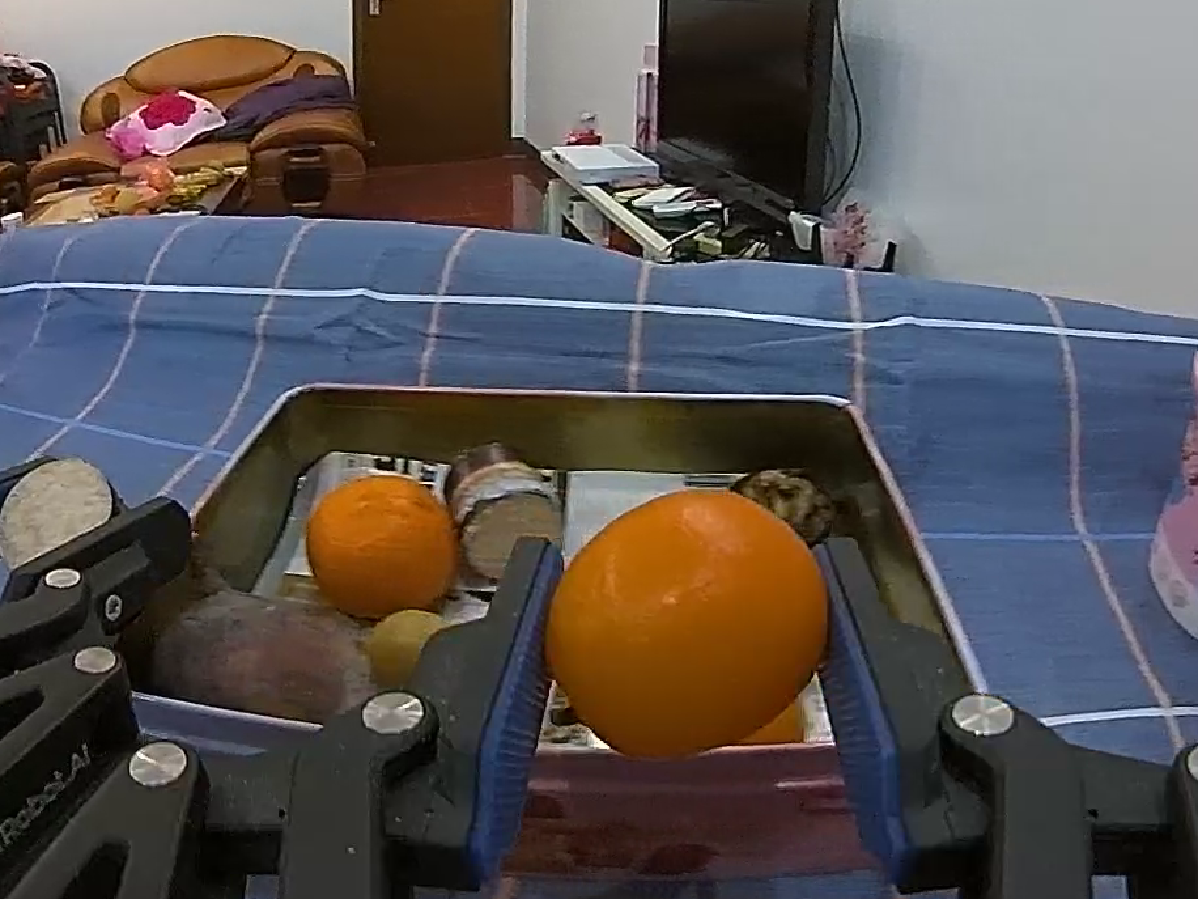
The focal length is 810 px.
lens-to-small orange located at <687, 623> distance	9.5 centimeters
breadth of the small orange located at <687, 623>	3.7 centimeters
